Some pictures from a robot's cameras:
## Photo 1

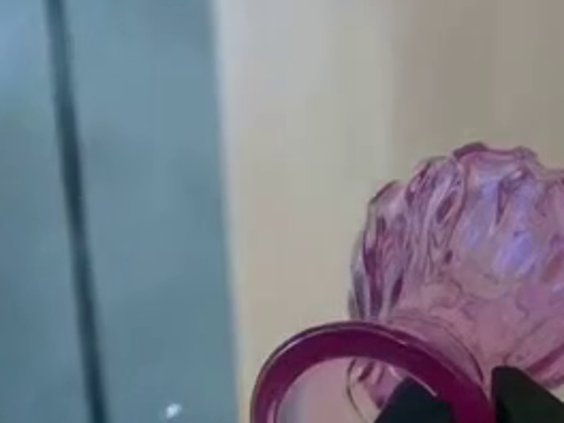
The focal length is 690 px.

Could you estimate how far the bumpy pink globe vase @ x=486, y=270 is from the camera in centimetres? In this image, the depth of the bumpy pink globe vase @ x=486, y=270 is roughly 13.0 centimeters.
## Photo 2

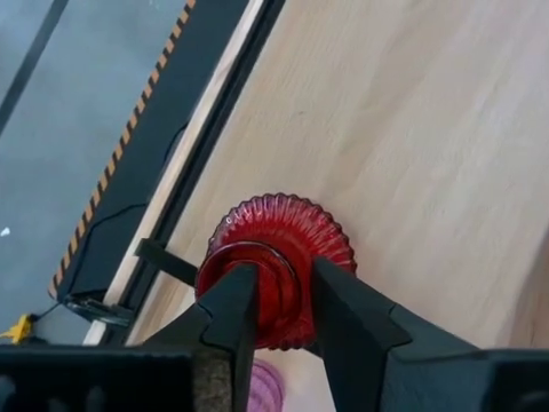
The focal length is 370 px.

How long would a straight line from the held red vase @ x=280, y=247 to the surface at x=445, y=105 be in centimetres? The distance of the held red vase @ x=280, y=247 from the surface at x=445, y=105 is about 16.8 centimeters.
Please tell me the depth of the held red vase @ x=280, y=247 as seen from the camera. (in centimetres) The held red vase @ x=280, y=247 has a depth from the camera of 11.2 centimeters.
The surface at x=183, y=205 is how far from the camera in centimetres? Measured from the camera, the surface at x=183, y=205 is 38.0 centimeters away.
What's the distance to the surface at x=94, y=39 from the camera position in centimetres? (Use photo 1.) The camera is separated from the surface at x=94, y=39 by 178.7 centimeters.
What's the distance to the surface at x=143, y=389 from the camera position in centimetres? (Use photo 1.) The camera sees the surface at x=143, y=389 at a depth of 181.8 centimeters.
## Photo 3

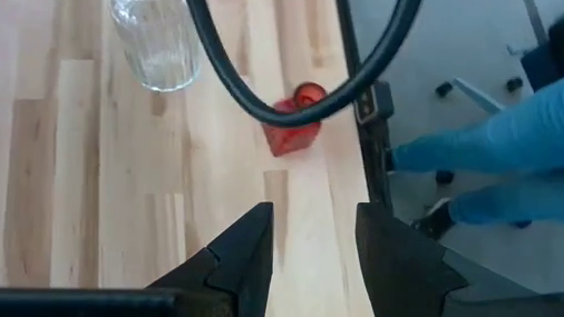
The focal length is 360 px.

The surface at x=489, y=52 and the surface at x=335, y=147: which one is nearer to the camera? Between the surface at x=489, y=52 and the surface at x=335, y=147, the one more in the foreground is the surface at x=335, y=147.
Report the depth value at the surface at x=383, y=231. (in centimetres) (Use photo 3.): The camera's distance to the surface at x=383, y=231 comes out to 8.4 centimeters.
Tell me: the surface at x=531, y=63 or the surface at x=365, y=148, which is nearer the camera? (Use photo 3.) Comparing the surface at x=531, y=63 with the surface at x=365, y=148, the nearer to the camera is the surface at x=365, y=148.
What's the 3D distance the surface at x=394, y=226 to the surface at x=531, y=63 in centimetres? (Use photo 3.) The direct distance between the surface at x=394, y=226 and the surface at x=531, y=63 works out to 124.4 centimeters.
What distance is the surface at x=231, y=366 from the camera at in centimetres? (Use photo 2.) From the lens, the surface at x=231, y=366 is about 5.2 centimeters away.
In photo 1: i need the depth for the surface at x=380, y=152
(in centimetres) From the lens, the surface at x=380, y=152 is about 24.3 centimeters away.
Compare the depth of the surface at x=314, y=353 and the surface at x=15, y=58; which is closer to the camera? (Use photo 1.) Looking at the surface at x=314, y=353 and the surface at x=15, y=58, the camera sits closer to the surface at x=314, y=353.
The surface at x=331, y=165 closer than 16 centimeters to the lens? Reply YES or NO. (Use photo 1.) NO
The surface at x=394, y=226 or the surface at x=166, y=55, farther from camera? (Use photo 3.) Seen from the camera, of the surface at x=394, y=226 and the surface at x=166, y=55 the further one is the surface at x=166, y=55.
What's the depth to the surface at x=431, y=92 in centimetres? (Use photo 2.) Relative to the camera, the surface at x=431, y=92 sits at a depth of 22.8 centimeters.
